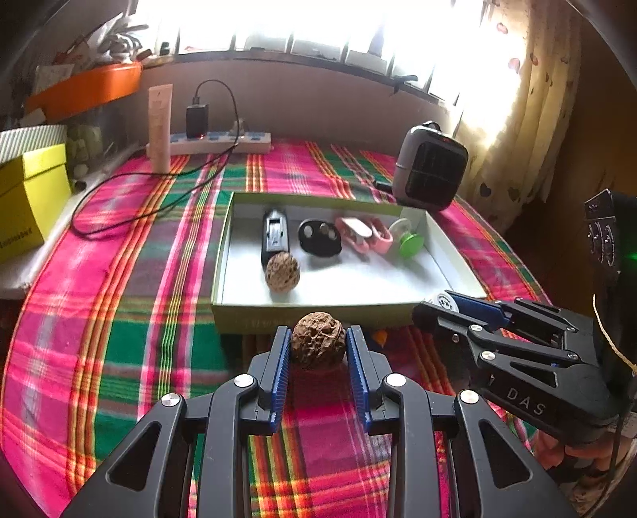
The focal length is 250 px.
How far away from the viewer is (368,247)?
25.5cm

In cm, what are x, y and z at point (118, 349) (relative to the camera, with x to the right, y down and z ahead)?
(-14.8, 5.8, 13.0)

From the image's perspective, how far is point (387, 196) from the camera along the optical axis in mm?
377

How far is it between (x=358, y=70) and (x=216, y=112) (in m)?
0.373

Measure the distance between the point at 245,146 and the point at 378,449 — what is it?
1.557 ft

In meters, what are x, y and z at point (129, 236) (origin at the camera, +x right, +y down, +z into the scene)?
(-0.206, -0.037, 0.209)

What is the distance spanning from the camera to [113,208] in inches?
9.20

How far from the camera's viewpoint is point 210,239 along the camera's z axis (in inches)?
9.03

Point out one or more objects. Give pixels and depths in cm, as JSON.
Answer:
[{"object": "wrinkled brown walnut", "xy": [317, 341], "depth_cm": 10.7}]

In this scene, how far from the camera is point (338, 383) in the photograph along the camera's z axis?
0.511 ft

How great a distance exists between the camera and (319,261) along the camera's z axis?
0.236 metres

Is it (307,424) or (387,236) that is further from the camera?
(387,236)

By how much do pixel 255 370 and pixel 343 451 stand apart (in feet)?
0.303

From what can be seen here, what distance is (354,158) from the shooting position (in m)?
0.501

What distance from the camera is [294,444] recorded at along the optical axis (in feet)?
0.398

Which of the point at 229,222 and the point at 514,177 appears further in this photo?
the point at 514,177

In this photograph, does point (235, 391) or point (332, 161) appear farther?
point (332, 161)

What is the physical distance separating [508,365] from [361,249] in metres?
0.189
